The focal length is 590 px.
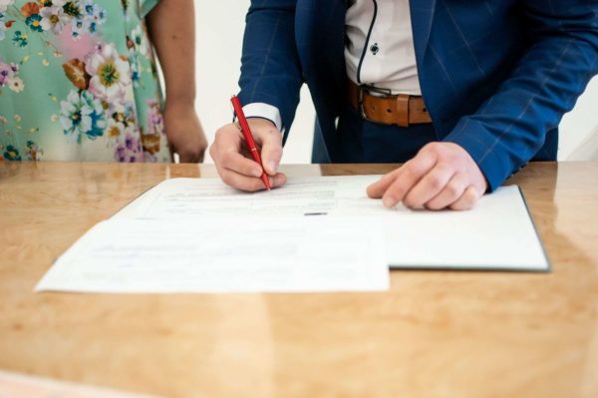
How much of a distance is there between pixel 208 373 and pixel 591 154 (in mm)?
1425

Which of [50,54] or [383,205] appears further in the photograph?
[50,54]

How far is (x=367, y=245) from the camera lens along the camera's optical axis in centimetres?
61

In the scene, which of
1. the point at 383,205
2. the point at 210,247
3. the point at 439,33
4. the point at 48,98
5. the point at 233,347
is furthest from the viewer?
the point at 48,98

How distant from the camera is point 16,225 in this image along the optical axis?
0.76 meters

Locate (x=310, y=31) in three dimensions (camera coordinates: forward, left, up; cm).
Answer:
(105, -2, 30)

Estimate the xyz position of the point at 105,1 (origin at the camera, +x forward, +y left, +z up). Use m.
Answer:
(1.11, 0.37, 0.37)

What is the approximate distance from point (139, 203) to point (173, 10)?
621 millimetres

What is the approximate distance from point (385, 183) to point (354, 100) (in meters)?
0.43

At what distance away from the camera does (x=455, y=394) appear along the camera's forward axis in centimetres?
39

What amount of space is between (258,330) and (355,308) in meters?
0.09

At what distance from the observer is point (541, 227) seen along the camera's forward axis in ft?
2.23

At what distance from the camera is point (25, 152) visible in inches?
45.4

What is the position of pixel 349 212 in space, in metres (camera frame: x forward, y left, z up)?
(0.73, -0.06, -0.02)

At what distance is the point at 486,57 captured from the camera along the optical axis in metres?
0.97

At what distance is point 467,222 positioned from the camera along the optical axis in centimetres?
67

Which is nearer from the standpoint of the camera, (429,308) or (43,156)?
(429,308)

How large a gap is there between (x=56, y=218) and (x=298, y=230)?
0.34 m

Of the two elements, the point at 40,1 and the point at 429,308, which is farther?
the point at 40,1

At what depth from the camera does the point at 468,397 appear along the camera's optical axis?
15.4 inches

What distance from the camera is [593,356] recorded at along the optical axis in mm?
430

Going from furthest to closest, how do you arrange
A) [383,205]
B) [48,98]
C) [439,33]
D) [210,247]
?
1. [48,98]
2. [439,33]
3. [383,205]
4. [210,247]

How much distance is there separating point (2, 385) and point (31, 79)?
847 mm
